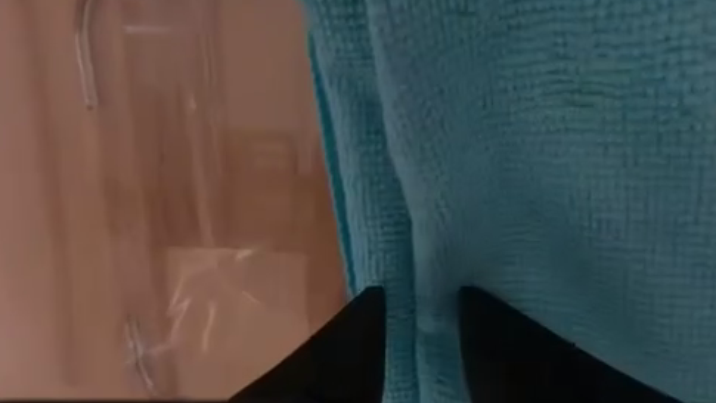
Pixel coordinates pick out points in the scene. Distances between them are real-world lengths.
The point at (241, 363) lies at a distance from the point at (690, 260) of about 12.4 cm.
The point at (25, 76) lies at a distance from the point at (688, 338) of about 17.6 cm.
The point at (589, 166) lies at a distance from the point at (613, 205) of about 1.0 cm.
From the lens, the point at (241, 363) is about 14.6 cm away.
The depth of the point at (589, 166) is 10.0 cm.
